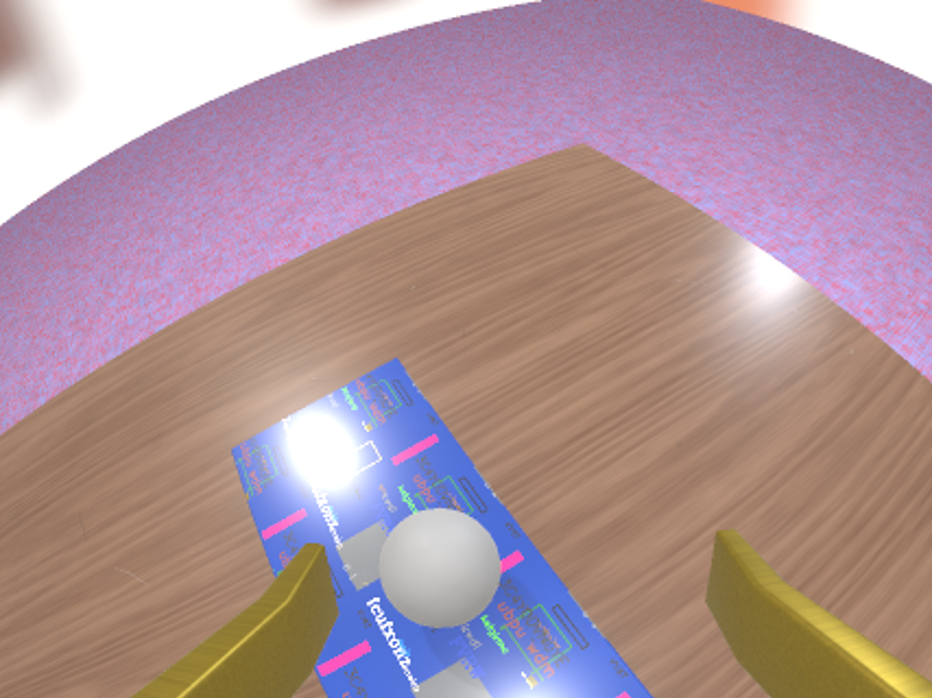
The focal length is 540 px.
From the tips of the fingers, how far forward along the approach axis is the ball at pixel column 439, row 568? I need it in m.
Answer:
0.040 meters
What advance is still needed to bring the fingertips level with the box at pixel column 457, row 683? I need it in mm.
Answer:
40 millimeters
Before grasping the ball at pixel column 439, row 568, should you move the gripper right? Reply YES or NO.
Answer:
NO
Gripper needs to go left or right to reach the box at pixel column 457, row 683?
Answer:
Left
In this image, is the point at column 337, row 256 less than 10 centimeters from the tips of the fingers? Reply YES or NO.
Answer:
NO
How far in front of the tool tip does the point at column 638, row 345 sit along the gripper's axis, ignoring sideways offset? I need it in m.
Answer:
0.211 meters
